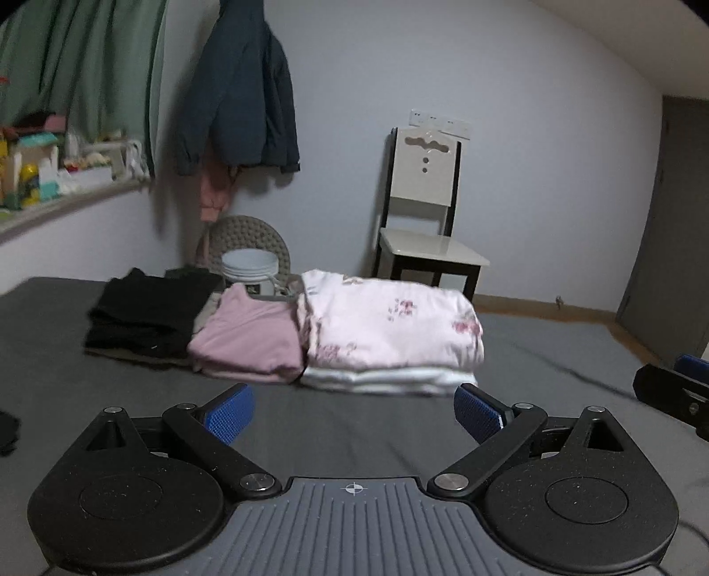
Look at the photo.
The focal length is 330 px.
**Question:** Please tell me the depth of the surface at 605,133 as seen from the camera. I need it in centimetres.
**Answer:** about 143.1 cm

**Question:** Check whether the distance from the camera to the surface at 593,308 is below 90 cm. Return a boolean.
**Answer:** false

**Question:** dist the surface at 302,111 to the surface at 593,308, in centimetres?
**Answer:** about 225.2 cm

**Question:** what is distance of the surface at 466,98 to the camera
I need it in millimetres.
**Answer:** about 1356 mm

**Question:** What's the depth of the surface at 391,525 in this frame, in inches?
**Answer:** about 2.0 in

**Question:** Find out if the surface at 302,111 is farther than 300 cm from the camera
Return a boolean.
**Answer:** false

